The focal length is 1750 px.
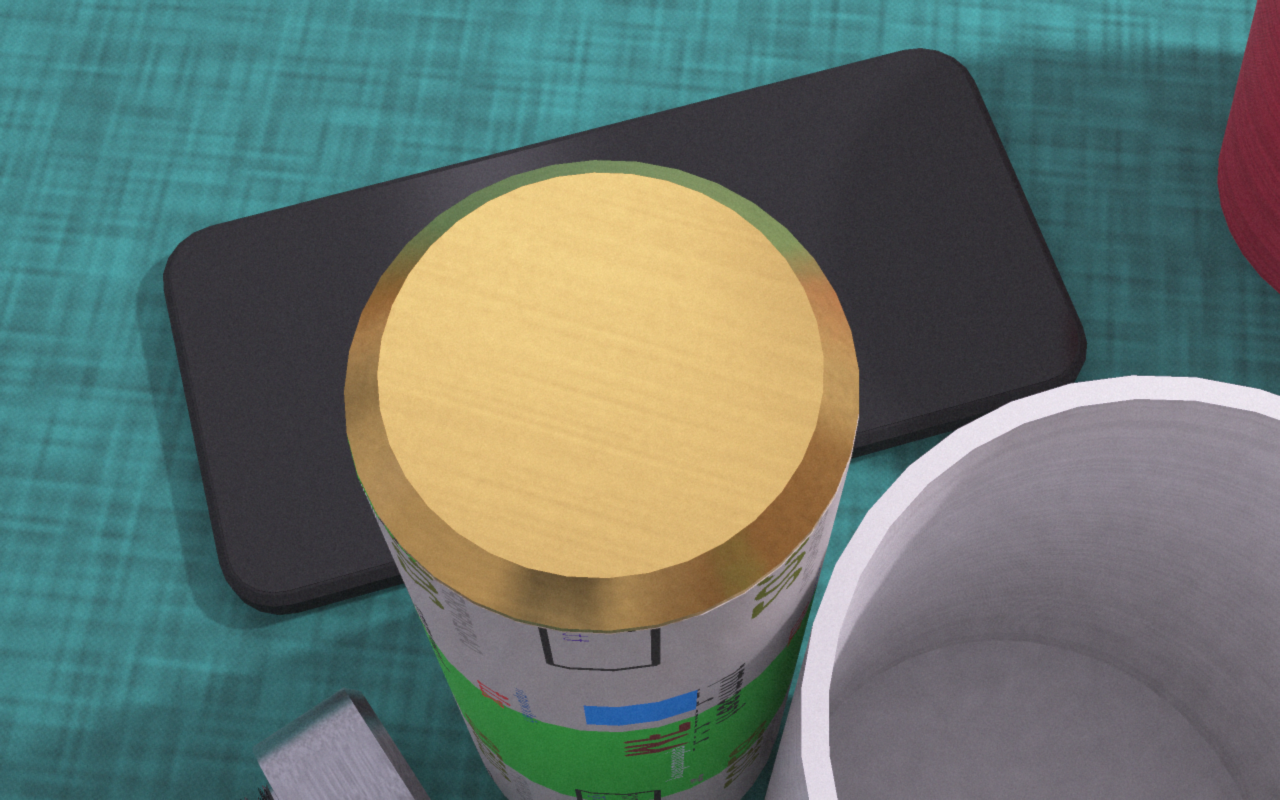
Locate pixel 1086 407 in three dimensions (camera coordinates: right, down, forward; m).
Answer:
(0.052, 0.001, 0.205)

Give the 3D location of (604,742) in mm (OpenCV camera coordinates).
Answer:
(-4, 42, 213)

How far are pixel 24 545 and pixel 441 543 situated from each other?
0.550ft

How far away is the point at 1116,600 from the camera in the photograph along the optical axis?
27.0cm

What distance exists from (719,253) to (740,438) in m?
0.021

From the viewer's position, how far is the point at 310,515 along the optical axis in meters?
0.304

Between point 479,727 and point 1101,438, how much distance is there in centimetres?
9.2

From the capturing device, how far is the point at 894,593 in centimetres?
24.4

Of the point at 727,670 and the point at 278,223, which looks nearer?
the point at 727,670

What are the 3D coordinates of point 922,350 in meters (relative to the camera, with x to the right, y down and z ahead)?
(0.051, -0.009, 0.315)

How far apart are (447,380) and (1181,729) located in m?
0.169

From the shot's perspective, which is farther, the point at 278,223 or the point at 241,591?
the point at 278,223

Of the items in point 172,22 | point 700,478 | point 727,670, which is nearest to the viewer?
point 700,478

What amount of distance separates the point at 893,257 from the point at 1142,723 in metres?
0.094

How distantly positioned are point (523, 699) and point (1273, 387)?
180mm

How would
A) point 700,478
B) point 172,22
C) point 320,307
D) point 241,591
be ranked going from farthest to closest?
point 172,22 → point 320,307 → point 241,591 → point 700,478

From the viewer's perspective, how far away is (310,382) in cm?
31.4

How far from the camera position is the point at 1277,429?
0.205m

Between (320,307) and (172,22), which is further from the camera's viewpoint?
(172,22)

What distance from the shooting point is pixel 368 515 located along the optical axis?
30.4 centimetres

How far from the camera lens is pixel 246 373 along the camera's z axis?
31.5 cm

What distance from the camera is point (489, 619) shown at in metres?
0.174

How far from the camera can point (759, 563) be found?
0.171 m
